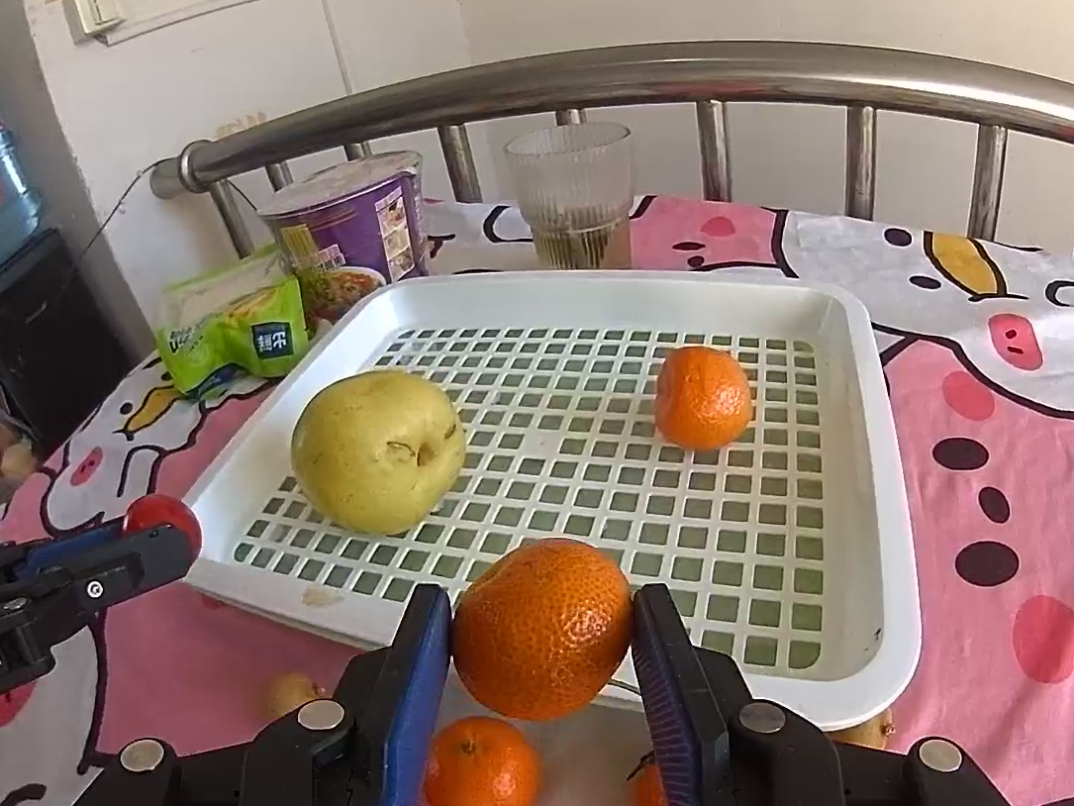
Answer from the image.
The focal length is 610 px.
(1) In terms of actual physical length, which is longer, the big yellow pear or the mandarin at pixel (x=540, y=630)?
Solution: the big yellow pear
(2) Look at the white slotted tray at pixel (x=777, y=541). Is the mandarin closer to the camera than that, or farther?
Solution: closer
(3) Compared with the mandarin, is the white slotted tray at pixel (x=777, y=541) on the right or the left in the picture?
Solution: right
